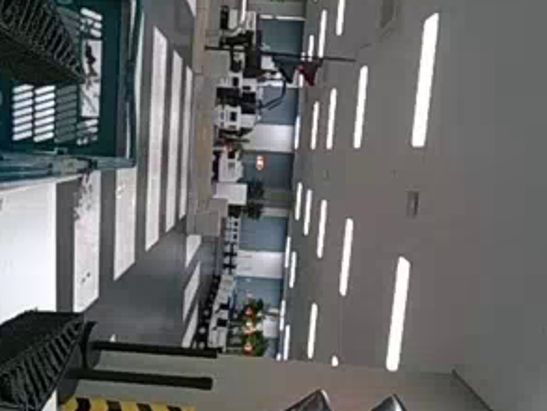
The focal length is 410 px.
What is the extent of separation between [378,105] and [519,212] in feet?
10.916

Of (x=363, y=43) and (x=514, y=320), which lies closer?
(x=514, y=320)

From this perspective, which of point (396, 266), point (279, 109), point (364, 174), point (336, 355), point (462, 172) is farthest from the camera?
point (279, 109)

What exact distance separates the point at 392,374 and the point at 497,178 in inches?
62.40

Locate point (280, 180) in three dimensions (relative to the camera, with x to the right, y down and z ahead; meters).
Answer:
(0.187, -0.715, 11.505)

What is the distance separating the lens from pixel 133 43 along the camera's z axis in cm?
44.3

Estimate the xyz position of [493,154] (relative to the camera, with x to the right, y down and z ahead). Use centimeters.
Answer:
(151.0, -35.7, 293.2)

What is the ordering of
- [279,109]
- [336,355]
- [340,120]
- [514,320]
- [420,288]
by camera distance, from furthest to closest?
[279,109] > [340,120] > [336,355] > [420,288] > [514,320]

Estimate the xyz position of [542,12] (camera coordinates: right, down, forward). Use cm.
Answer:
(160.2, -116.1, 255.4)

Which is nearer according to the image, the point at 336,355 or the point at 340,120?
the point at 336,355

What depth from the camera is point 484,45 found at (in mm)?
3153

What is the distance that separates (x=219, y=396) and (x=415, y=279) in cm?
229.7

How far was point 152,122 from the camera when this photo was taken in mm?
3928

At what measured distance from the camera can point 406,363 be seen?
4097 mm

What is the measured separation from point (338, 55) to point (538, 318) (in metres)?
6.723

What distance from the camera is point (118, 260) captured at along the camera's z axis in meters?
3.224

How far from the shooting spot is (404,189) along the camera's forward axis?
4492 mm

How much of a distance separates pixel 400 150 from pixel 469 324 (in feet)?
7.183

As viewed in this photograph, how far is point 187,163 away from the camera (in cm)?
623.1

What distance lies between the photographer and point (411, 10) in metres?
4.602

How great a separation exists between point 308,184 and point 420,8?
6.415 m

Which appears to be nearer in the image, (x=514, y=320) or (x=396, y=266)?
(x=514, y=320)

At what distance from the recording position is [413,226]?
4.206 metres
